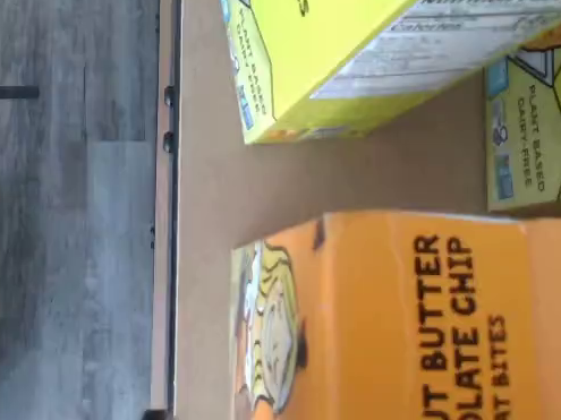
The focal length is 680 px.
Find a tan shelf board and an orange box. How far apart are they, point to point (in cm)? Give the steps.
Tan shelf board: at (210, 205), depth ≈ 26.6 cm
Orange box: at (414, 319), depth ≈ 11.4 cm
Offset across the image ≈ 3.7 cm
Depth offset = 26.6 - 11.4 = 15.2 cm
Distance = √(offset across the image² + depth offset²) = √(3.7² + 15.2²) = 15.6 cm
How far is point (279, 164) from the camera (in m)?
0.272
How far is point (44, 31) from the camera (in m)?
1.016
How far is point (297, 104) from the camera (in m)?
0.208
